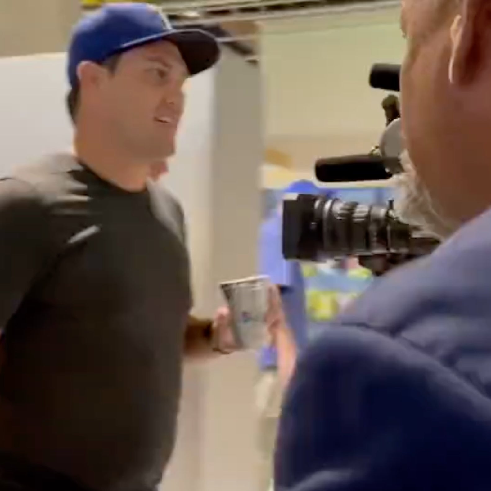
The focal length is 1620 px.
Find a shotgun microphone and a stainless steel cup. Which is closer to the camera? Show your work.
Shotgun microphone: at (355, 168), depth ≈ 214.5 cm
Stainless steel cup: at (247, 309), depth ≈ 276.9 cm
Depths: 214.5 < 276.9
Closer: shotgun microphone
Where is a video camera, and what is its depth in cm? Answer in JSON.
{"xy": [351, 217], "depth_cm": 222.0}
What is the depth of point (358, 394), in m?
1.431
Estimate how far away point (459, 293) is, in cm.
144.1
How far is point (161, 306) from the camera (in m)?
2.687
